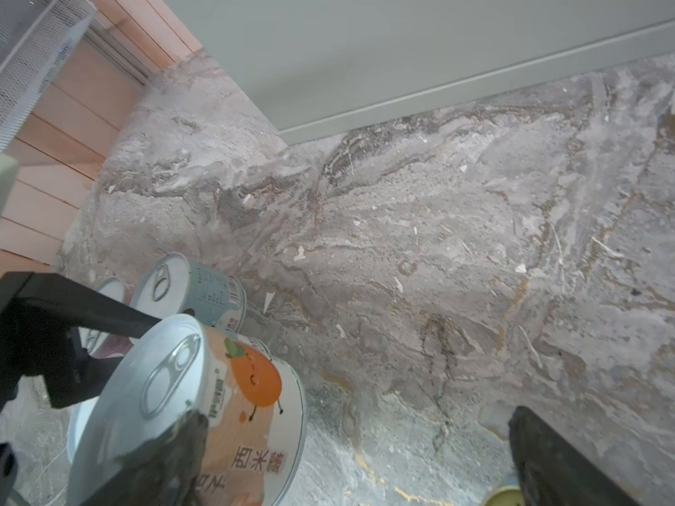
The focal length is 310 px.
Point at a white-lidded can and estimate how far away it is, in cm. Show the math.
Position in the image: (180, 287)
Edges: (144, 276), (244, 314)
Size in the image = √((244 − 144)² + (314 − 276)²) = 107 px
Actual size ≈ 9.3 cm
Distance from the camera = focal length × actual size ÷ size in the image = 310 × 9.3 ÷ 107 = 26.9 cm
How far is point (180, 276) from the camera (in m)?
0.253
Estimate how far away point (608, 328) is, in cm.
16.3
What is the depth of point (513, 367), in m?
0.176
